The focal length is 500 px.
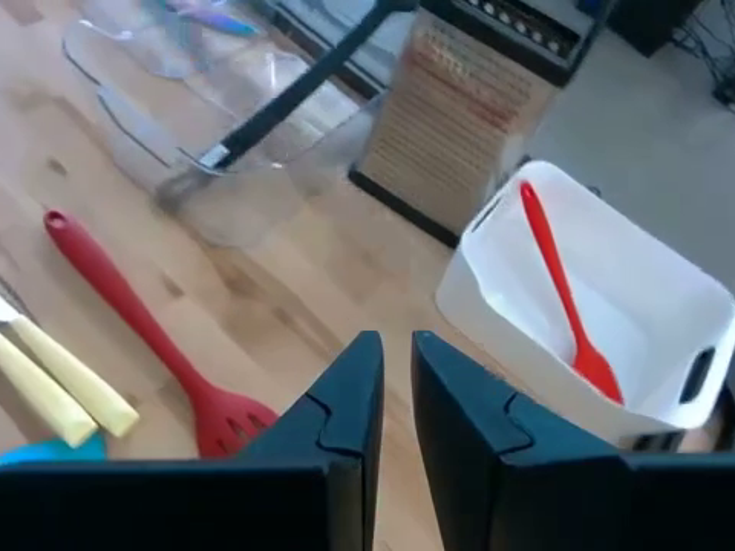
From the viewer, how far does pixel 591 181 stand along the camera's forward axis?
1832 millimetres

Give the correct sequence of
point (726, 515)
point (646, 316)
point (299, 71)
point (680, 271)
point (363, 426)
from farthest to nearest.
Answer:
point (299, 71) → point (646, 316) → point (680, 271) → point (363, 426) → point (726, 515)

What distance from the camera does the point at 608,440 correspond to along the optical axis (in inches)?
14.34

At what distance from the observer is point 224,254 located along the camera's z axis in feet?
1.273

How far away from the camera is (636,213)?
5.898 ft

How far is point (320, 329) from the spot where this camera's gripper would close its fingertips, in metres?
0.271

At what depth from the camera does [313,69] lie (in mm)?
422

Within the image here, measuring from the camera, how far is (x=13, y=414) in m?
0.300

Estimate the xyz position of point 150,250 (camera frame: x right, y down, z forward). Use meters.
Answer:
(-0.165, -0.019, 0.375)

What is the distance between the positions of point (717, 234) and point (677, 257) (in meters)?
1.788

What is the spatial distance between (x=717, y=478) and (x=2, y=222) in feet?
1.440

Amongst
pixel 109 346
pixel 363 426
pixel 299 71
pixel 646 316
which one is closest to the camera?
pixel 363 426

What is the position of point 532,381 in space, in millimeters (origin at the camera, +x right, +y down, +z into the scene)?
(124, 80, 379)

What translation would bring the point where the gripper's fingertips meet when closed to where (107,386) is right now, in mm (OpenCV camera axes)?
(-173, 53, 203)

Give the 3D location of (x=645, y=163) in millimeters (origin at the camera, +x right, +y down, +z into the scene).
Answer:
(1089, -442, 1953)

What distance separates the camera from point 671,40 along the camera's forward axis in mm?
2431

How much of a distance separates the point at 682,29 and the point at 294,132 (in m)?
2.777

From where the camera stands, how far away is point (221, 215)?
0.405 meters

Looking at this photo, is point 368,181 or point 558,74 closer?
point 558,74

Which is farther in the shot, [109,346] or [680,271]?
[680,271]

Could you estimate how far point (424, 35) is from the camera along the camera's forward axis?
326 mm

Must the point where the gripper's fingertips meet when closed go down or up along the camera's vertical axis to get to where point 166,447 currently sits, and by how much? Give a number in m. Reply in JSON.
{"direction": "down", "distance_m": 0.091}

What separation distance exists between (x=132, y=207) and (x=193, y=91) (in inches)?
5.67

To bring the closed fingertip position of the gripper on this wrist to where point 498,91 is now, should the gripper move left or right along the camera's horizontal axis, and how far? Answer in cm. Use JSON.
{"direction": "right", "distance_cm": 7.7}

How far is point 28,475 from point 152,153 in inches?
17.07

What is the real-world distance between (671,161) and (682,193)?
6.54 inches

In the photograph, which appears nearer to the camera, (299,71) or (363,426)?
(363,426)
